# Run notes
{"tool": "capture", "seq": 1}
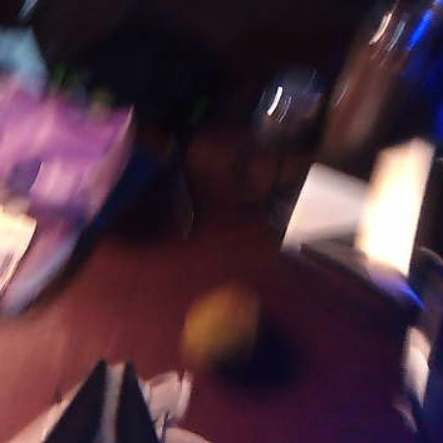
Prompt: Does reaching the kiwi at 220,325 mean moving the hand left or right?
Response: right

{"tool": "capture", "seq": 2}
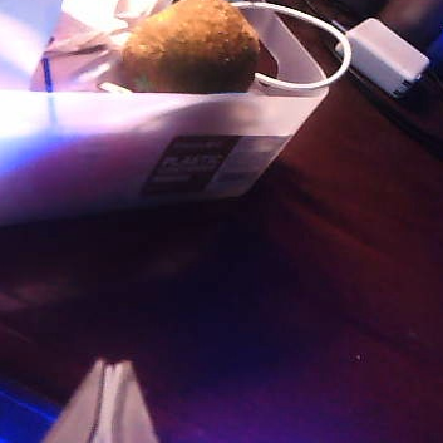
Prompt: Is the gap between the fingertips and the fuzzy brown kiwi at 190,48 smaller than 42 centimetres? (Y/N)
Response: Y

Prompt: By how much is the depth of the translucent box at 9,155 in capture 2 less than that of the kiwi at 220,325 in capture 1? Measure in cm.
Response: 29.4 centimetres

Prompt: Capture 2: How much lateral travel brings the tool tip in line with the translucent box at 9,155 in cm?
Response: left: 5.5 centimetres

